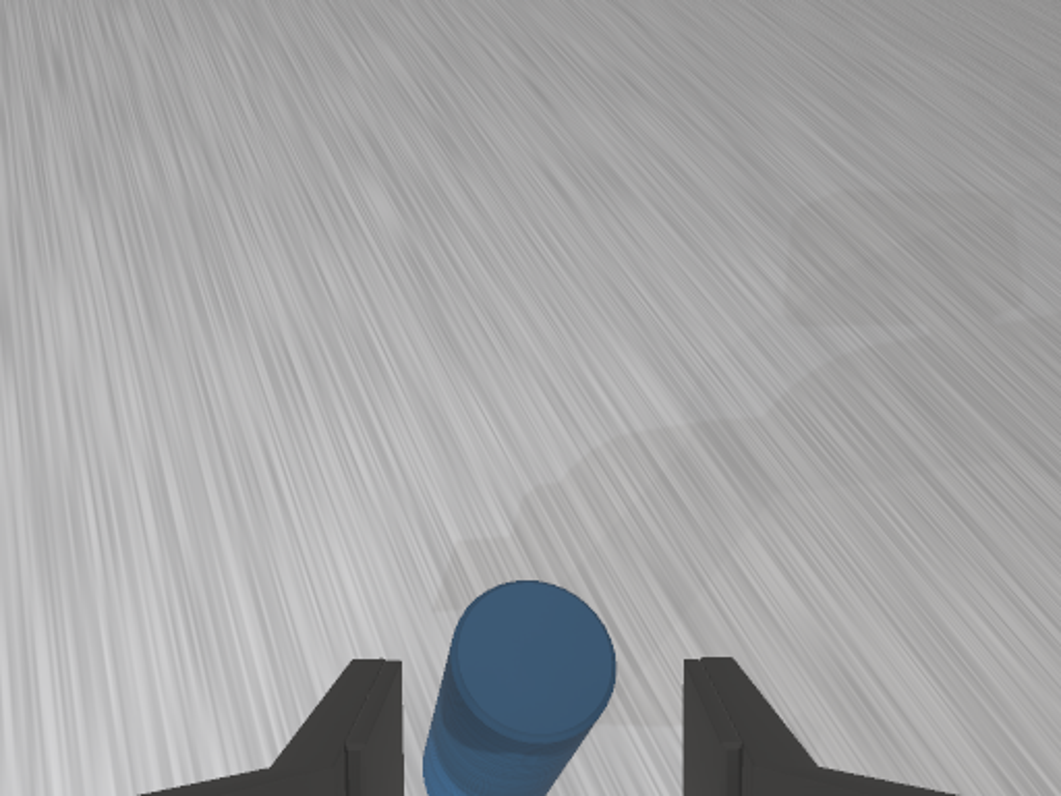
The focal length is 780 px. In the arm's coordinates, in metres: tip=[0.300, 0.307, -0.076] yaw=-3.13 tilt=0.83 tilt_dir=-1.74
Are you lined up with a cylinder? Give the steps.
Cylinder: pixel (517, 691)
Going straight down, the gripper lands at: (539, 738)
Gap right in the image ~ -0.003 m
Gap up in the image ~ 0.006 m
Image right, in the arm's axes = (cos(yaw), sin(yaw)) = (cos(-3.13), sin(-3.13)) = (-1.000, -0.012)
Image up, in the arm's axes = (-sin(yaw), cos(yaw)) = (0.012, -1.000)
Move = gap right * image right + gap up * image up = -0.003 * (-1.000, -0.012) + 0.006 * (0.012, -1.000) = (0.003, -0.006) m
Target = tip + move = (0.300, 0.307) + (0.003, -0.006) = (0.303, 0.301) m
Distance to move = sqrt(0.003**2 + (-0.006)**2) = 0.007 m
Lined up (within 0.02 m)? 0.007 < 0.02, so yes
